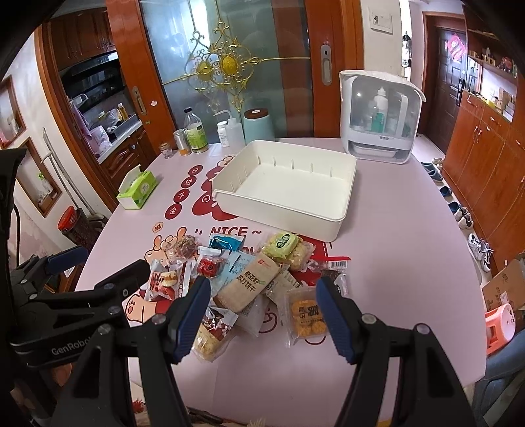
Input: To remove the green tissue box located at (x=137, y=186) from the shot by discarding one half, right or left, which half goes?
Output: left
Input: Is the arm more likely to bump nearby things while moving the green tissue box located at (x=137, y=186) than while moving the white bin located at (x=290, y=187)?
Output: no
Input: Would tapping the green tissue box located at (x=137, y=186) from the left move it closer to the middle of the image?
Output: yes
